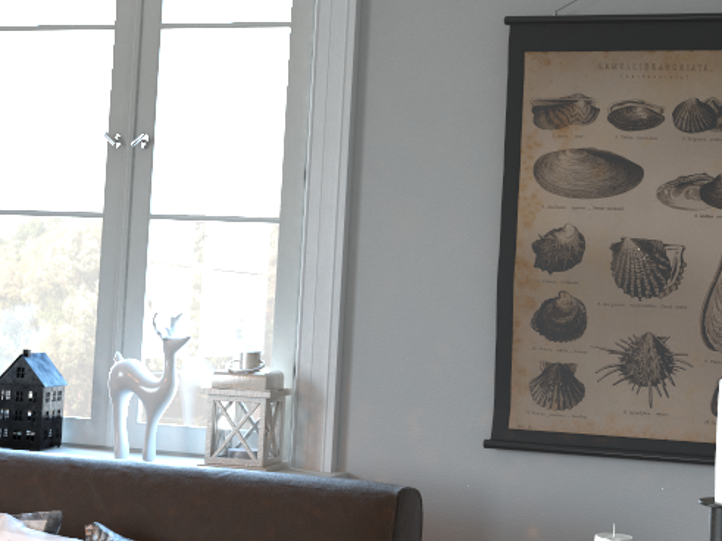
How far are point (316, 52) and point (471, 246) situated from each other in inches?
27.7

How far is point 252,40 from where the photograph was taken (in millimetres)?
3781

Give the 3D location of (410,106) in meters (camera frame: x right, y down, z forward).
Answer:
(0.14, -0.45, 3.55)

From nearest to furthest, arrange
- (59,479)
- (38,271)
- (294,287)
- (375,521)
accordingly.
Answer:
(375,521) < (59,479) < (294,287) < (38,271)

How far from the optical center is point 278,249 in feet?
12.2

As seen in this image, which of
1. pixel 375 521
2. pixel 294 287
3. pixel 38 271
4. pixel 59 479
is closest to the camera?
pixel 375 521

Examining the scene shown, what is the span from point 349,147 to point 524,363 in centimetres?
76

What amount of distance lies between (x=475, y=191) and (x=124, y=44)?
3.89 feet

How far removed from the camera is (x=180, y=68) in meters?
3.86

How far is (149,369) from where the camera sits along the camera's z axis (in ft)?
12.6

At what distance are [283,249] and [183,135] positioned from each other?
0.46 metres

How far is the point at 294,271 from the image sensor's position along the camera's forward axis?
369 cm

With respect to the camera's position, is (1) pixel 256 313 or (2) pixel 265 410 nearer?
(2) pixel 265 410

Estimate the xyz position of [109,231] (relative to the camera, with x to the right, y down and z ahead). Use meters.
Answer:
(-0.73, -0.11, 3.91)

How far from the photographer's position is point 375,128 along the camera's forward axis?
3.58 m

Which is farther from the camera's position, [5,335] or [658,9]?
[5,335]

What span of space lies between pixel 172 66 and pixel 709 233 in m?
1.64

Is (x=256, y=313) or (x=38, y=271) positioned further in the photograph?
(x=38, y=271)

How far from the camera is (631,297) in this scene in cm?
326

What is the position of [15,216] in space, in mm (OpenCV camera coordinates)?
(-1028, -161, 4036)

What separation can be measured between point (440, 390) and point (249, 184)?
823mm

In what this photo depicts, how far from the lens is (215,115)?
3811mm

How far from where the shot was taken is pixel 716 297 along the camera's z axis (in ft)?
10.4
